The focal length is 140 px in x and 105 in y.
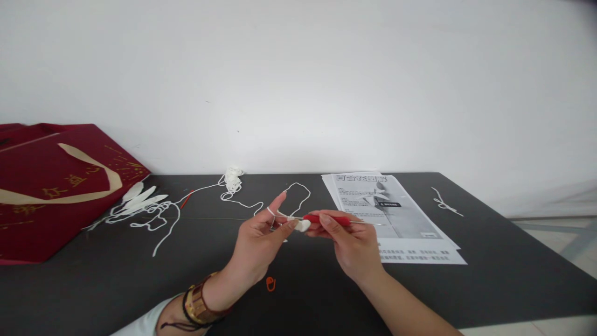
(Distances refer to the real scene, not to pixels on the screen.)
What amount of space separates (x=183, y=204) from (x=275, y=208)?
0.985ft

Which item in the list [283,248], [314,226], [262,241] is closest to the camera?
[262,241]

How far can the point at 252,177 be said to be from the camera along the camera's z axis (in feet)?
1.517

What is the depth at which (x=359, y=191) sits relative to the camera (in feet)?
1.393

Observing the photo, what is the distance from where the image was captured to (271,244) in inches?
6.87

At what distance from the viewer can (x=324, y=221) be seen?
20.0cm

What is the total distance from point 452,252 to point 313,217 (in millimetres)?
337

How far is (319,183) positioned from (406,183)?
29.1 centimetres

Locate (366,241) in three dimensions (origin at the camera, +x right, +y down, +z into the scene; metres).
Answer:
(0.090, 0.125, 0.181)

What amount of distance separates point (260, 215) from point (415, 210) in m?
0.410

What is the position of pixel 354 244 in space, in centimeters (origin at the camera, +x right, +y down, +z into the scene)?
(7.2, 12.4, 17.4)

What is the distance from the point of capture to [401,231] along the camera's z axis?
1.077 feet

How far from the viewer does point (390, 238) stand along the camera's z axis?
0.312 meters

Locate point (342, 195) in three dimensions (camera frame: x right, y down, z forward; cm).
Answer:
(13.3, 10.8, 40.8)

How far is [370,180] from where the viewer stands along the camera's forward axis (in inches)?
18.53

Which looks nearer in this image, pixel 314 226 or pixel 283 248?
pixel 314 226

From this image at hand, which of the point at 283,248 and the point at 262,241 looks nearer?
the point at 262,241

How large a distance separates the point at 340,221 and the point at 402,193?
1.135 feet

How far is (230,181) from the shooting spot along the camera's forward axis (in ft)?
1.364

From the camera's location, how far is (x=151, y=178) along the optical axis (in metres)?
0.441

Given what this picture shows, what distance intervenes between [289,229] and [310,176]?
28.2cm

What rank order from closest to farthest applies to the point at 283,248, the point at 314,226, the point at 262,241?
the point at 262,241
the point at 314,226
the point at 283,248
